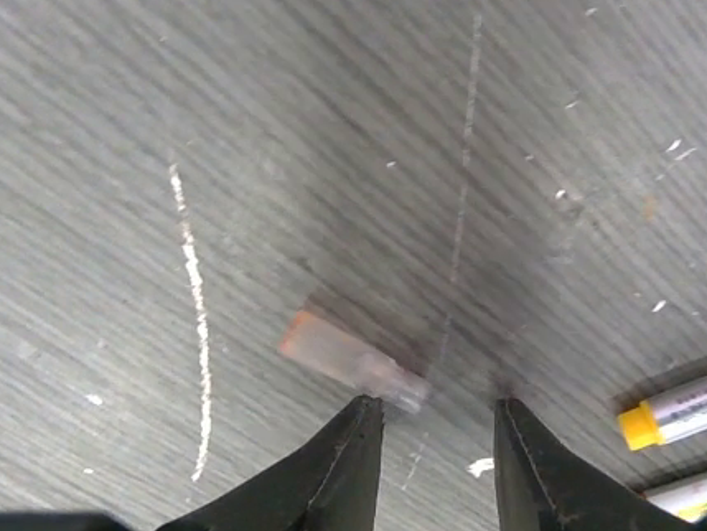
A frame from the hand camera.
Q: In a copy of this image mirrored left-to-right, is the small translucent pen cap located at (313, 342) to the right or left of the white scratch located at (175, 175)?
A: Left.
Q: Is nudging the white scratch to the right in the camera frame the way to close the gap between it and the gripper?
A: Yes.
